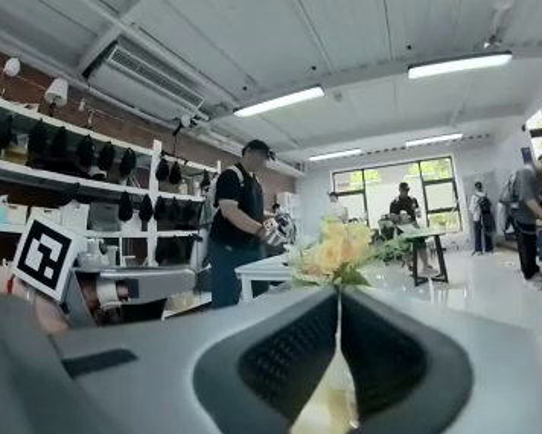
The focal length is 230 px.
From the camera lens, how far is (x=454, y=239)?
420.8 centimetres

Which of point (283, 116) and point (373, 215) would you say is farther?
point (373, 215)

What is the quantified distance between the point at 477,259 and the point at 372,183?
267.7cm

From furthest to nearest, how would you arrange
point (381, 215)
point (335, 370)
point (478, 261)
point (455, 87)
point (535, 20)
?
point (381, 215) > point (478, 261) > point (455, 87) > point (535, 20) > point (335, 370)

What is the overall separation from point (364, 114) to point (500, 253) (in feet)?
12.68

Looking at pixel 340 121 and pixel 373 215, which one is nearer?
pixel 340 121

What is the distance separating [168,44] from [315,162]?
3679 mm

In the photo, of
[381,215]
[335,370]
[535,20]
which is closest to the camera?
[335,370]

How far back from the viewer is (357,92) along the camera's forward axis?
9.276 ft

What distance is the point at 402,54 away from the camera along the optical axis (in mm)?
1909

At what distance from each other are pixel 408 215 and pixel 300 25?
10.598 feet

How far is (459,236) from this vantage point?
13.586 ft

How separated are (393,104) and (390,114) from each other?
39.7 cm

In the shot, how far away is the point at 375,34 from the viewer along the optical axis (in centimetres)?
171.3

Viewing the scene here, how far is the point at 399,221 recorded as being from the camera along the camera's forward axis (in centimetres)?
339.2

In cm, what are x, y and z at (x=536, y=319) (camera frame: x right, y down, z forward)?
(207.0, 103.6, 105.8)

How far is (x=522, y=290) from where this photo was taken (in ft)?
5.10

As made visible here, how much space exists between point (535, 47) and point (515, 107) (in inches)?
75.74

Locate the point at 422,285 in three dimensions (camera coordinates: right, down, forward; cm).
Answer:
(212.5, 111.0, 286.9)

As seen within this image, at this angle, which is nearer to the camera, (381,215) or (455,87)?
(455,87)

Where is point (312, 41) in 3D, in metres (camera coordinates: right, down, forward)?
(0.337, -1.845, 1.976)

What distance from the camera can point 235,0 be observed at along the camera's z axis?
154.9cm

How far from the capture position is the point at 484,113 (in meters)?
2.71
